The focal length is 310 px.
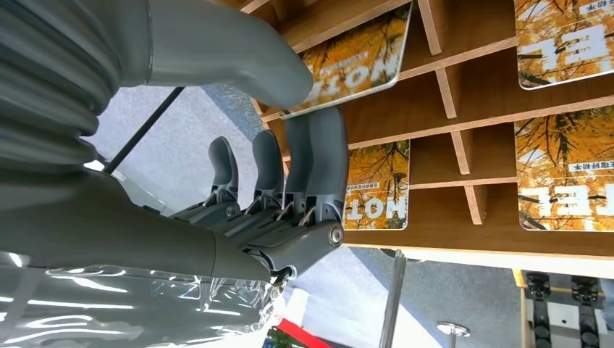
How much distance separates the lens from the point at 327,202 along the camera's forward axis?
0.438ft

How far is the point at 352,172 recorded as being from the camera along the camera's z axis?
168mm

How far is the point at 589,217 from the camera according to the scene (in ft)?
0.33

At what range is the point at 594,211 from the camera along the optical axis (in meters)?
0.10

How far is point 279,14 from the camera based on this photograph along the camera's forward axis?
0.17 meters

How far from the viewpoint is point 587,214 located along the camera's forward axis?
0.10 m

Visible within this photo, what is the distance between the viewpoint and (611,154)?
0.10 meters

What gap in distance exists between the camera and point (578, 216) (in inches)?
4.07
